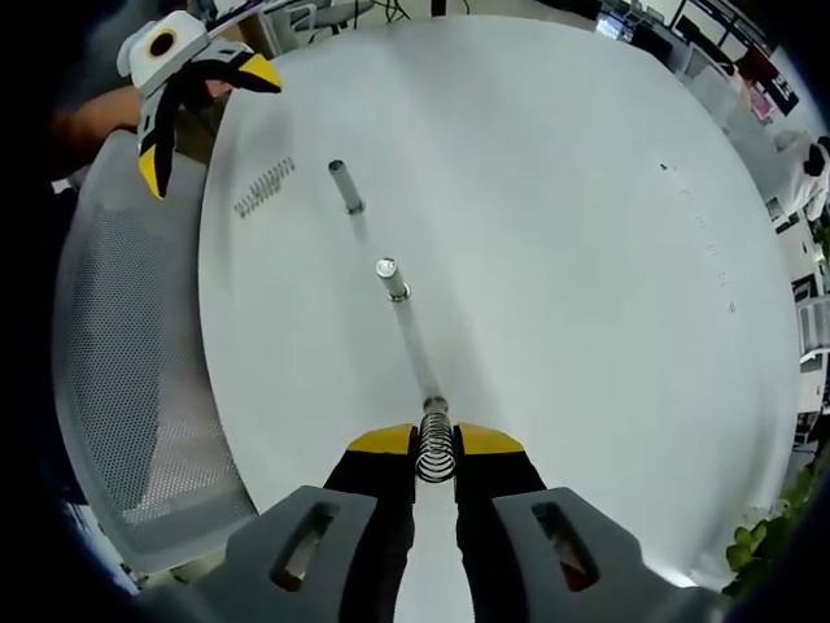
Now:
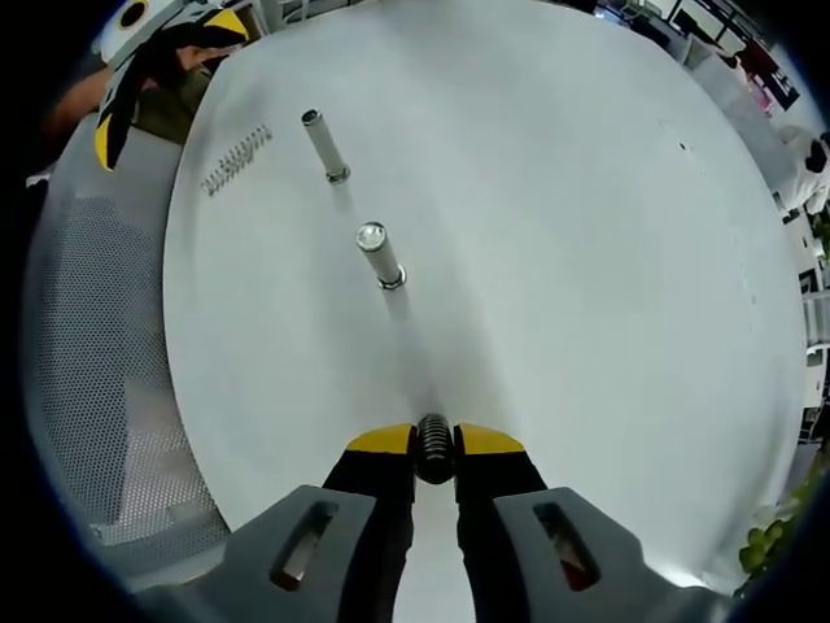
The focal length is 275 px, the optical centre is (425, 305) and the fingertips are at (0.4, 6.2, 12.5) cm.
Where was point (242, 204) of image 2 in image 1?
[274, 229]
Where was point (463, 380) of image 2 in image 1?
[464, 383]
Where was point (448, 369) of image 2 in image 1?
[449, 373]
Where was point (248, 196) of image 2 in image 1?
[278, 222]
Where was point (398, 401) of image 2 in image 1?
[406, 398]
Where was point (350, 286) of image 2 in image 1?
[364, 302]
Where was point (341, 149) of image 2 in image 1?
[358, 187]
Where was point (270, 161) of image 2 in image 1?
[295, 191]
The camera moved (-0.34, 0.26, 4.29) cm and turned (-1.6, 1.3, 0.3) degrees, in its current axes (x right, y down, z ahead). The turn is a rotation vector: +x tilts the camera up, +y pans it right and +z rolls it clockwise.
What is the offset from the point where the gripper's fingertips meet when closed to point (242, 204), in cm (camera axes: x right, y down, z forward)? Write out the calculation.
In image 1: (274, 229)
Lens distortion: too large to triangulate
Depth ≈ 16.5 cm
Right of the camera ≈ -14.0 cm
Down from the camera ≈ -7.7 cm
From the fingertips = (right, down, depth) - fingertips = (-14.0, -7.7, 16.5) - (0.4, 6.2, 12.5) = (-14.4, -13.9, 4.0) cm
Between the fingers? no
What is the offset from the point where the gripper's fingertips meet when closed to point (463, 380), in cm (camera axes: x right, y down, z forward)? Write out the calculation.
In image 1: (464, 383)
Lens distortion: small
With the camera's turn undone = (464, 383) rotated by (1.6, -1.3, -0.3) degrees = (458, 374)
Parallax in y = 374 - 380 = -6 px, too small to triangulate
Depth ≈ 14.1 cm
Right of the camera ≈ 2.0 cm
Down from the camera ≈ 4.0 cm
From the fingertips = (right, down, depth) - fingertips = (2.0, 4.0, 14.1) - (0.4, 6.2, 12.5) = (1.6, -2.2, 1.6) cm
Between the fingers? no
